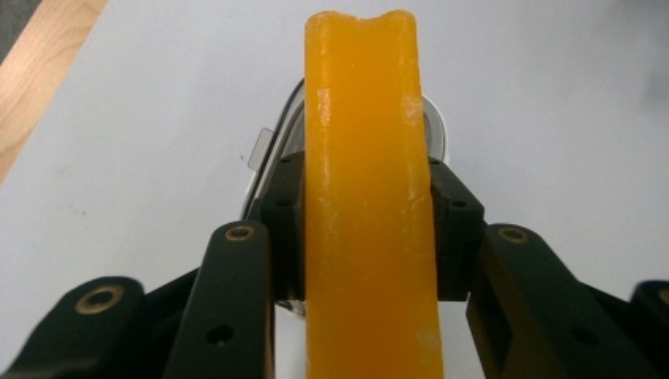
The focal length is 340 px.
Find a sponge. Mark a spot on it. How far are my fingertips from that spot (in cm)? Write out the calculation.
Where the fingertips would meet: at (349, 174), depth: about 10.8 cm
Sponge: at (366, 196), depth: about 8.5 cm
Ahead = object depth - fingertip depth = 8.5 - 10.8 = -2.3 cm
Right of the fingertips: about 0.3 cm
Down from the fingertips: about 0.6 cm
Total distance = sqrt(ahead^2 + right^2 + down^2) = sqrt((-2.3)^2 + 0.3^2 + 0.6^2) = 2.4 cm
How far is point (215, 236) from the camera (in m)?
0.076
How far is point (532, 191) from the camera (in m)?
0.223
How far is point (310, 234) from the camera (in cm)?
8.5
